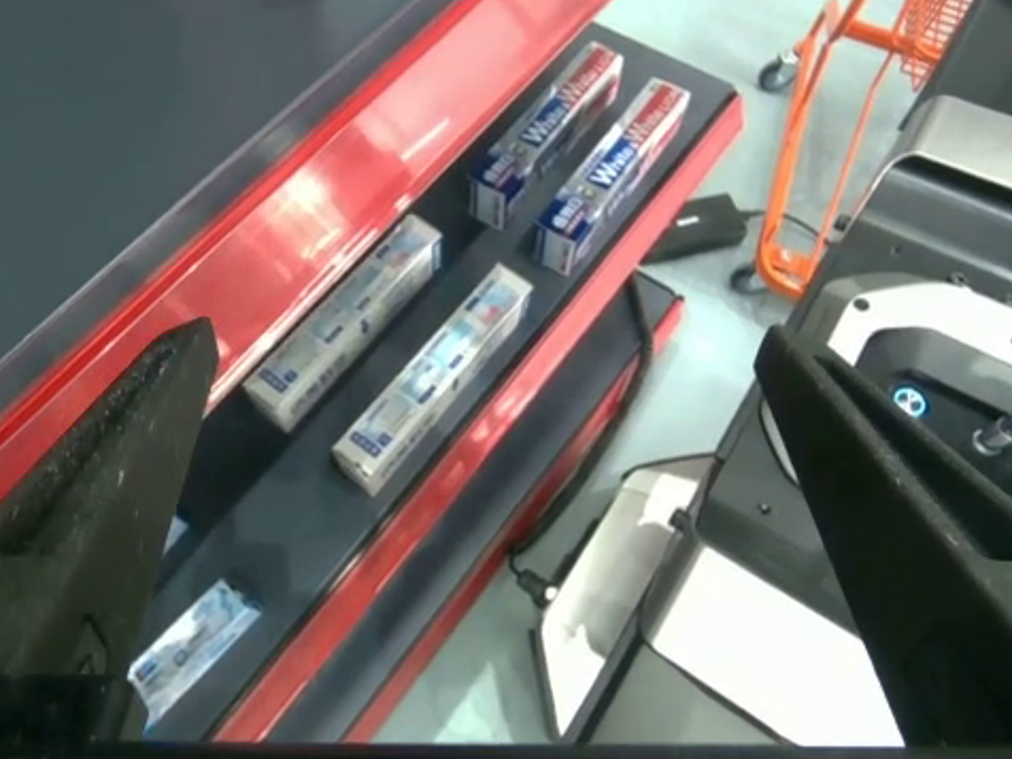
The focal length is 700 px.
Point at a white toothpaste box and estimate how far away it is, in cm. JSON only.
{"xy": [385, 432], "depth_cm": 57.6}
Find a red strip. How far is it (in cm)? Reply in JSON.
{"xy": [264, 704], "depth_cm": 55.6}
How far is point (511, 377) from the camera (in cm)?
65.6
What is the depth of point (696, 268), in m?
1.274
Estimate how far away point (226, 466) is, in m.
0.622
